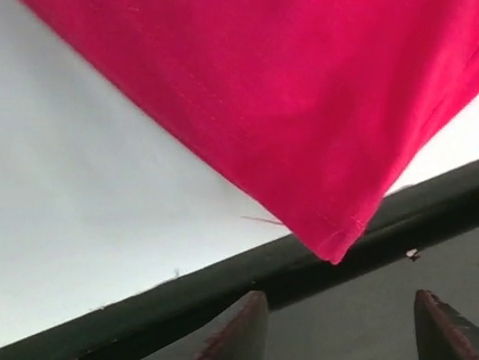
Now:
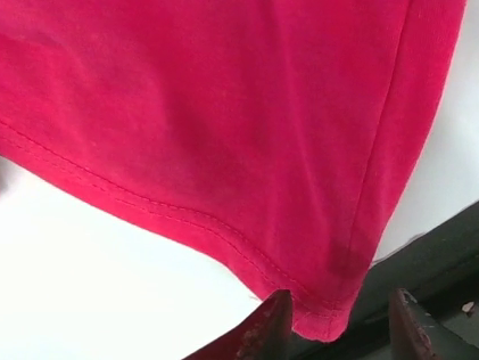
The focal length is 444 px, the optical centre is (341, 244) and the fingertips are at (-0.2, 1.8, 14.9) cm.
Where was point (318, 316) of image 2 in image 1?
[342, 236]
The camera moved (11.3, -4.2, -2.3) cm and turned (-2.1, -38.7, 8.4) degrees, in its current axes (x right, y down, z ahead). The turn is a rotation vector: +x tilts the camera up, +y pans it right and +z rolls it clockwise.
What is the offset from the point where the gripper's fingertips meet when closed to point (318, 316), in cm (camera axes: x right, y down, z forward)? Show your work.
In image 1: (342, 236)
Lens distortion: small
With the camera's turn undone = (342, 236) rotated by (2.1, 38.7, -8.4) degrees = (694, 187)
Disparity in x = 694 - 318 = 376 px
Pixels from centre = 694 - 341 = 353 px
Depth = (focal length * move right - pixels from centre * move ahead) / disparity = (444 * 11.3 - 353 * (-2.3)) / 376 = (5017.2 - (-811.9)) / 376 = 5829.1 / 376 = 15.5 cm
Right of the camera = (x - centre x) * depth / focal length = (318 - 341) * 15.5 / 444 = -0.8 cm
Down from the camera = (y - centre y) * depth / focal length = (316 - 244) * 15.5 / 444 = 2.5 cm
From the fingertips = (right, down, depth) - fingertips = (-0.8, 2.5, 15.5) - (-0.2, 1.8, 14.9) = (-0.6, 0.7, 0.6) cm
Would the fingertips close on that exact spot? yes
